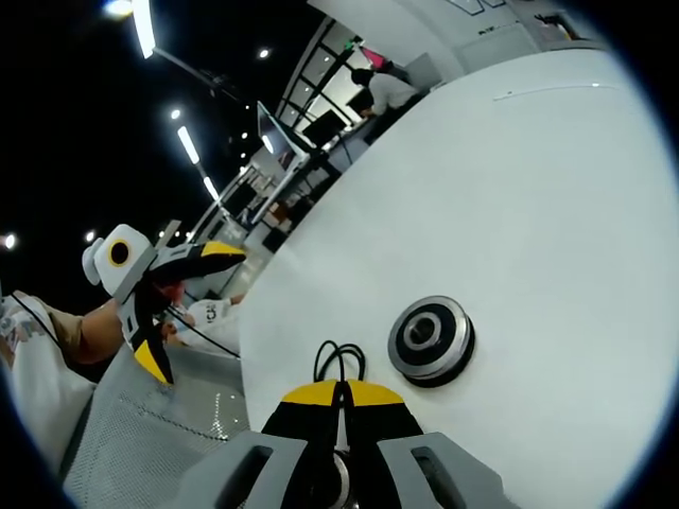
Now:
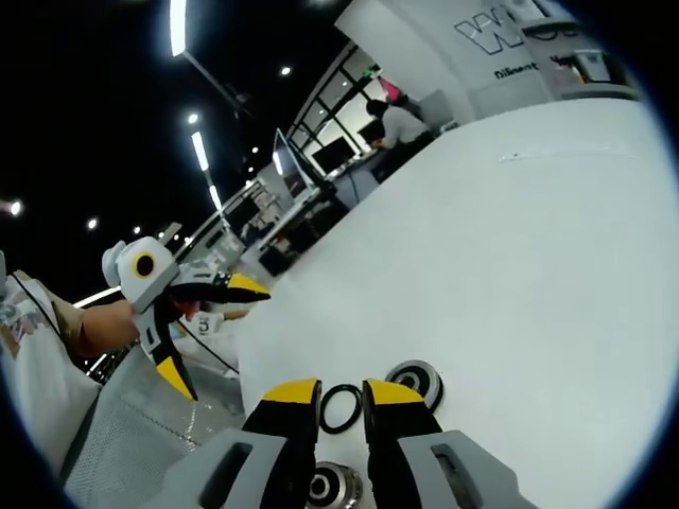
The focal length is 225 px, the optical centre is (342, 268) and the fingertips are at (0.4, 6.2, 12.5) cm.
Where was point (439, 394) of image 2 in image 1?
[470, 342]
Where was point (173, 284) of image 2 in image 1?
[152, 268]
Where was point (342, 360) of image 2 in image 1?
[345, 326]
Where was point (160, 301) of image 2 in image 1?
[142, 289]
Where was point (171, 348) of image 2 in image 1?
[152, 334]
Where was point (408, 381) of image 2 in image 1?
[425, 325]
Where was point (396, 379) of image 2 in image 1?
[407, 324]
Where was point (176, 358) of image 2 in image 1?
[152, 342]
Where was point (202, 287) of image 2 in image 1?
[178, 264]
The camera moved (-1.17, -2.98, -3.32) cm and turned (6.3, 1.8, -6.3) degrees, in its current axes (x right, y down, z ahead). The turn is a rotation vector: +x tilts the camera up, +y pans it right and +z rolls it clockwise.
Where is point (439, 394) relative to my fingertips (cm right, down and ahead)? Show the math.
Match in image 1: (470, 342)
Lens distortion: too large to triangulate
Estimated depth ≈ 12.3 cm
Right of the camera ≈ 6.5 cm
Down from the camera ≈ 8.4 cm
Offset = (right, down, depth) − fingertips = (6.5, 8.4, 12.3) − (0.4, 6.2, 12.5) = (6.1, 2.2, -0.2) cm
Between the fingers? no
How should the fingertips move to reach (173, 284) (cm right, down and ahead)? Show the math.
Match in image 1: (152, 268)
Lens distortion: too large to triangulate
Estimated depth ≈ 20.5 cm
Right of the camera ≈ -19.4 cm
Down from the camera ≈ 1.8 cm
Offset = (right, down, depth) − fingertips = (-19.4, 1.8, 20.5) − (0.4, 6.2, 12.5) = (-19.8, -4.4, 8.0) cm
Between the fingers? no
